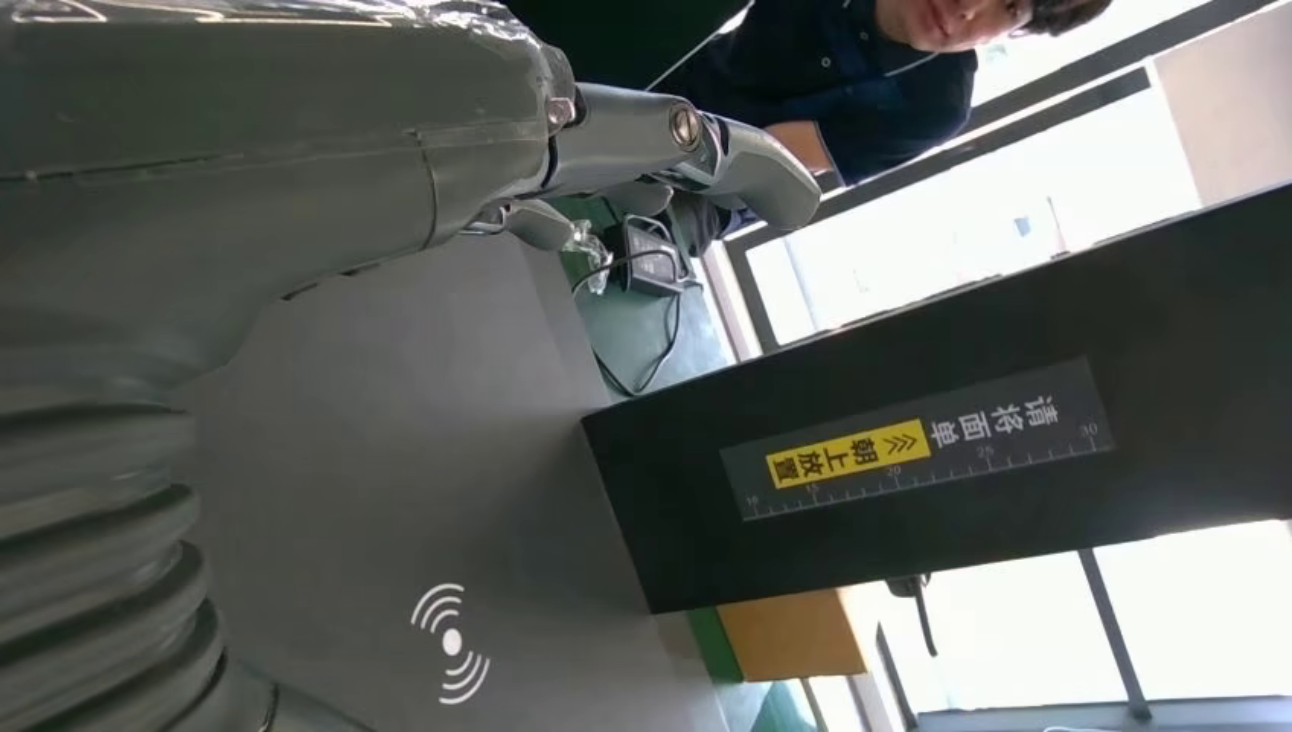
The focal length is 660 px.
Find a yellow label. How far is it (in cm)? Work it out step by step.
Pixel: (890, 446)
Edge pixels: (771, 474), (925, 437)
Size in the image = √((925 - 771)² + (474 - 437)²) = 158 px
Physical size ≈ 8.7 cm
Depth = focal length × physical size / size in the image = 660 × 8.7 / 158 = 36.3 cm
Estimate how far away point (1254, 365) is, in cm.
29.3
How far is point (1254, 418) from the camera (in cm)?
29.5
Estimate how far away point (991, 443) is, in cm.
33.4
